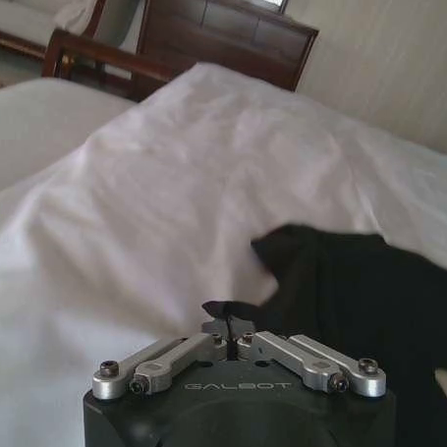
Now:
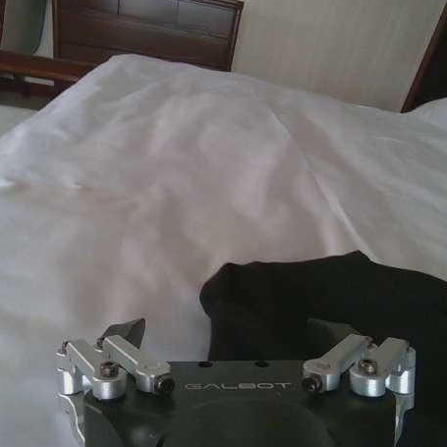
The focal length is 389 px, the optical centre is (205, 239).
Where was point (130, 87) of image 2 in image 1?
[215, 94]
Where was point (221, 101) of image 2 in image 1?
[289, 117]
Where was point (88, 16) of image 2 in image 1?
[174, 21]
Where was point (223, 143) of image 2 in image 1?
[288, 150]
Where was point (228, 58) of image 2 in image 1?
[294, 79]
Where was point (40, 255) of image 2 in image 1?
[175, 191]
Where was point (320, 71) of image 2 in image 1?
[381, 105]
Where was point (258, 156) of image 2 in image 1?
[315, 164]
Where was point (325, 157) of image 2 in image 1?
[367, 175]
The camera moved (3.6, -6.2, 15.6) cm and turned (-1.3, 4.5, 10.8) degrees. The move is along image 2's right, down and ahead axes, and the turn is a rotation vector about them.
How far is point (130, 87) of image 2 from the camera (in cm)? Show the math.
In image 1: (215, 94)
Lens distortion: small
With the camera's turn undone = (215, 94) rotated by (1.3, -4.5, -10.8) degrees = (156, 87)
Parallax in x = 156 - 130 = 26 px
Pixels from centre = 156 - 205 = -49 px
Depth = (focal length * move right - pixels from centre * move ahead) / parallax = (389 * 3.6 - (-49) * 15.6) / 26 = (1400.4 - (-764.4)) / 26 = 2164.8 / 26 = 83.3 cm
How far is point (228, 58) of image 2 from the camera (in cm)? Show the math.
In image 1: (294, 79)
Lens distortion: small
With the camera's turn undone = (294, 79) rotated by (1.3, -4.5, -10.8) degrees = (231, 60)
Parallax in x = 231 - 228 = 3 px, too small to triangulate
Depth by eye ≈ 255.0 cm
